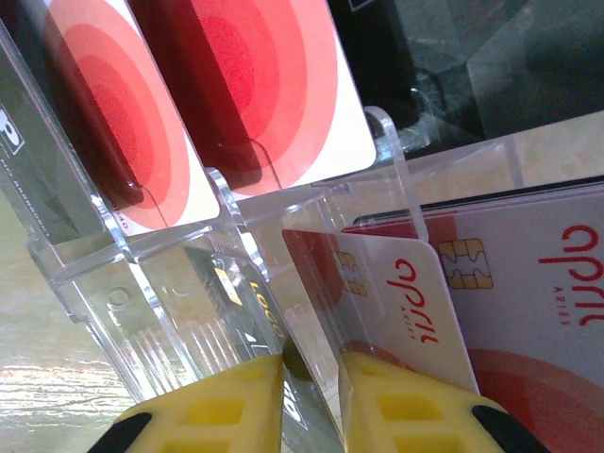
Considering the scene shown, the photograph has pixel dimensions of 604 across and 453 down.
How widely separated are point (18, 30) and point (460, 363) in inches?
4.66

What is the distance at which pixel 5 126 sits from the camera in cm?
9.5

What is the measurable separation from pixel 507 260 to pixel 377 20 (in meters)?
0.048

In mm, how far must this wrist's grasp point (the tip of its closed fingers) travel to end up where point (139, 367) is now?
84

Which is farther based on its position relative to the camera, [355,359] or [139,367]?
[139,367]

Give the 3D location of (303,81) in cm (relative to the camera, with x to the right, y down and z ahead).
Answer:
(0.0, -2.4, 6.1)

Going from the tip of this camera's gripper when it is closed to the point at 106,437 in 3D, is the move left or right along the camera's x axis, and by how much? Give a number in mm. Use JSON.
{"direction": "left", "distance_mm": 33}

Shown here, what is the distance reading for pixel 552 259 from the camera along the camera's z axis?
62 millimetres

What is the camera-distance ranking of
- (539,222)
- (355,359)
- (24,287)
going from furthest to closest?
(24,287) → (355,359) → (539,222)

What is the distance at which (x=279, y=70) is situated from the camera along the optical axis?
2.44 inches

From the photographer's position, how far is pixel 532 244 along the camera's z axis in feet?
0.206

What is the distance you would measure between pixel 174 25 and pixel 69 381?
0.430 feet

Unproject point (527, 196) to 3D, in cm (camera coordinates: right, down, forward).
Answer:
(3.7, -0.5, 6.1)

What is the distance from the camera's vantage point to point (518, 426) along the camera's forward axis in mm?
58

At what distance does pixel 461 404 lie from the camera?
0.065 metres

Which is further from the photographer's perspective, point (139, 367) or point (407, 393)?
point (139, 367)

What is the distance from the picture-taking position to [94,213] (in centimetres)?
8.9

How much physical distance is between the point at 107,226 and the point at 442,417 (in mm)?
84

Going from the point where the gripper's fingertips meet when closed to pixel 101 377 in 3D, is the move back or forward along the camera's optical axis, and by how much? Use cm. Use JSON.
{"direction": "forward", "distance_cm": 4.5}

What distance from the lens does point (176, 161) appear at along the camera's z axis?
0.075 metres

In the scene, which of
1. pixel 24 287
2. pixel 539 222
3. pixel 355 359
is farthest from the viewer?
pixel 24 287

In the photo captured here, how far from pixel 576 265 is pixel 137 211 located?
93 millimetres

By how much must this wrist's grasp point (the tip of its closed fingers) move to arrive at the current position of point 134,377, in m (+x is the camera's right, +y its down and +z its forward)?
(-0.068, 0.022, 0.049)

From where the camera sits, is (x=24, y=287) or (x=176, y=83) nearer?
(x=176, y=83)

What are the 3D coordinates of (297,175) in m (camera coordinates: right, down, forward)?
(-0.001, -0.010, 0.070)

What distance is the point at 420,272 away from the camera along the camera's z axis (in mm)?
67
